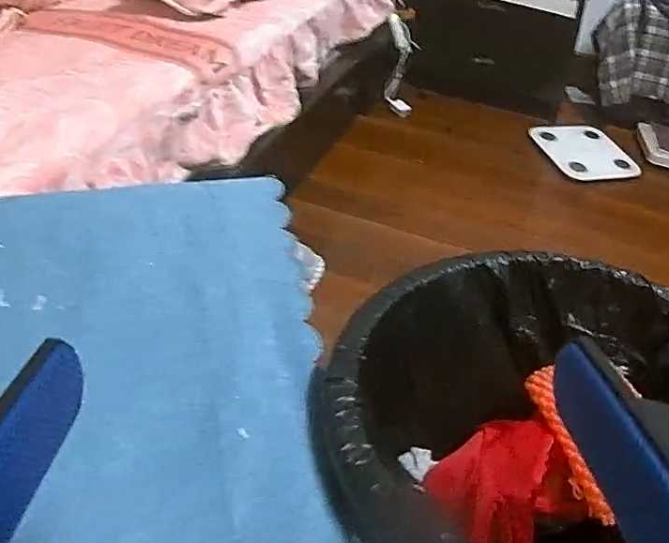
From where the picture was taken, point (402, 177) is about 1.50 m away.
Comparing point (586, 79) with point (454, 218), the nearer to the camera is point (454, 218).
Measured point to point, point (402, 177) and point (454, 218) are 0.20 m apart.
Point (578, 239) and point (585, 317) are 0.96 m apart.
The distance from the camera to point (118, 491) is 0.30 m.
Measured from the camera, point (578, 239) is 1.35 m away.
